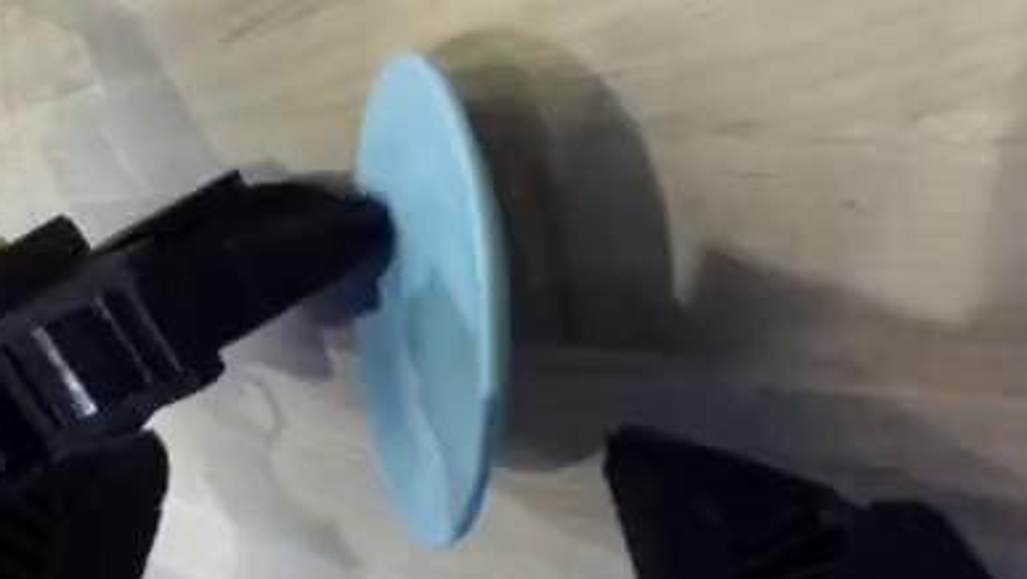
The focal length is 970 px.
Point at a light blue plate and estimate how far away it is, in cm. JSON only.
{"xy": [433, 330], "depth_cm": 22.7}
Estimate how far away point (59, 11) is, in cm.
38.3
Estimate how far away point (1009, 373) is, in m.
0.16
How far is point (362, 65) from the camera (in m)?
0.26
